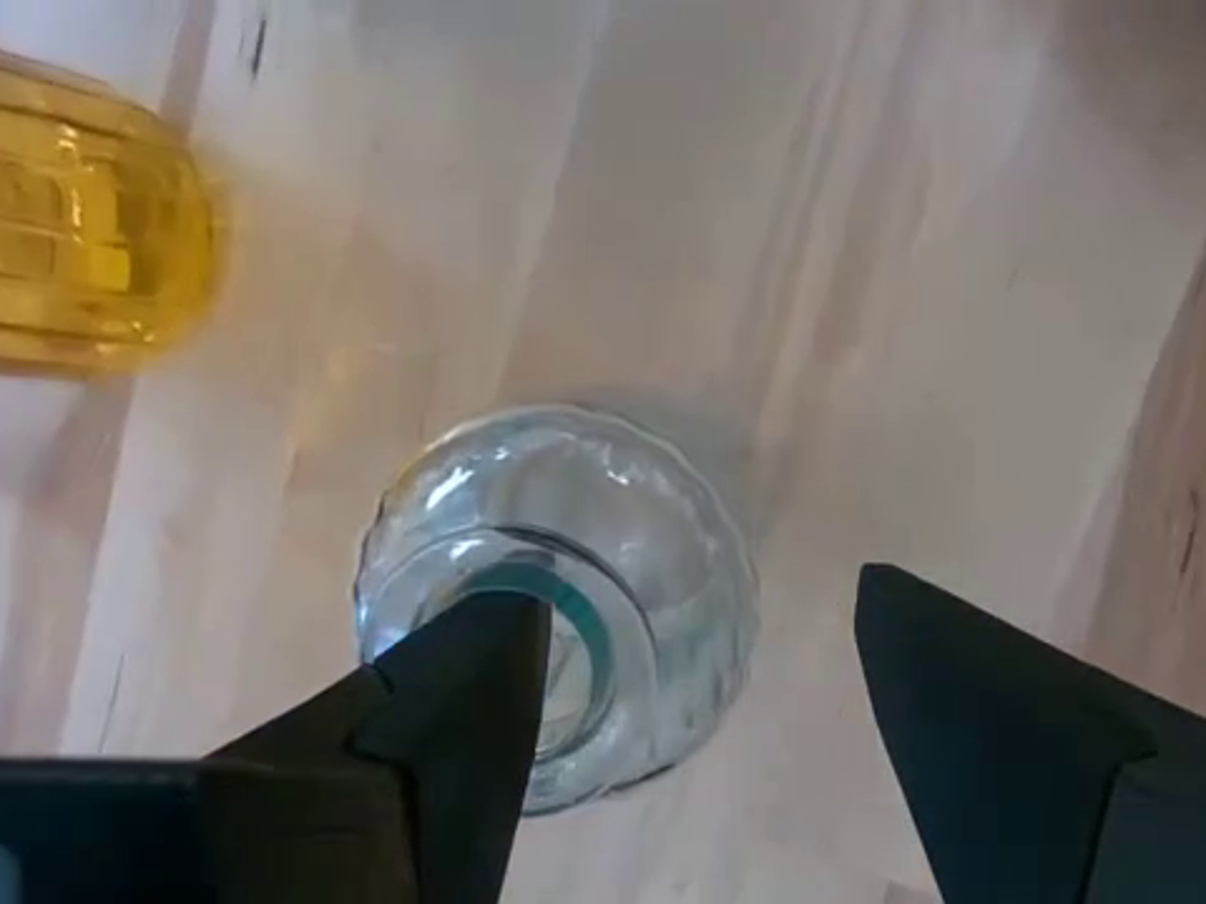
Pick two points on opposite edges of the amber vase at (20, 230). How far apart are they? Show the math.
Real span ~ 6.0 cm
Endpoints: (9, 370), (34, 62)
Span in the image = sqrt((34 - 9)**2 + (370 - 62)**2) = 309 px
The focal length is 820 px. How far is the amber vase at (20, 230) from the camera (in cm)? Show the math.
Distance from the camera = focal length * real span / span in the image = 820 * 6.0 / 309 = 15.9 cm
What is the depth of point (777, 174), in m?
0.170
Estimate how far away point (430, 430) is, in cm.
18.6
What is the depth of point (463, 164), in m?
0.176
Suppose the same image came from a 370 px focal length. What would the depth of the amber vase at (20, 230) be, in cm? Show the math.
Distance from the camera = focal length * real span / span in the image = 370 * 6.0 / 309 = 7.2 cm
